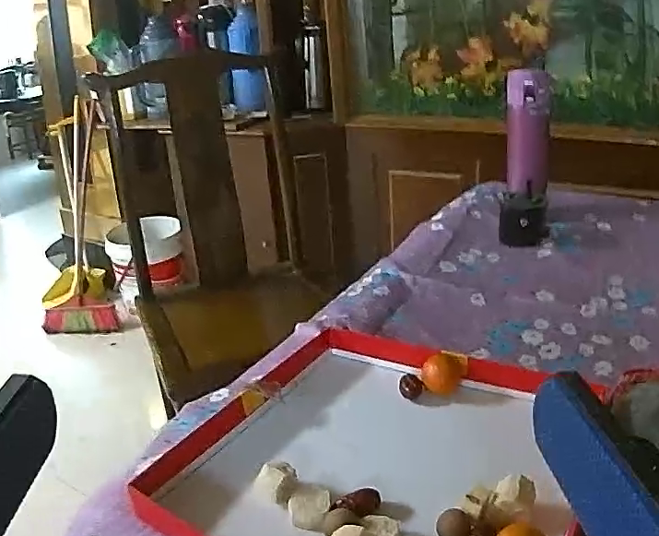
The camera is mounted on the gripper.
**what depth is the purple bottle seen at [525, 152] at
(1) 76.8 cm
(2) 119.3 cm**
1

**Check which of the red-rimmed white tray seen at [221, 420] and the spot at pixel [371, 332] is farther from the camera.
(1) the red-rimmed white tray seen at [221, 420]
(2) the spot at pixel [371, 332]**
2

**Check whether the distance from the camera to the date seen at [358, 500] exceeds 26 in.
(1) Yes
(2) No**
2

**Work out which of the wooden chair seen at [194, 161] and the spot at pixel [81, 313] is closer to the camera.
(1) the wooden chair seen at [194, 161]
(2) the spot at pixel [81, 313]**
1

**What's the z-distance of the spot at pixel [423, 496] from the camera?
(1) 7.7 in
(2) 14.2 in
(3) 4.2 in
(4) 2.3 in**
2

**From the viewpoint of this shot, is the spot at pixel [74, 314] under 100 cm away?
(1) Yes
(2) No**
2

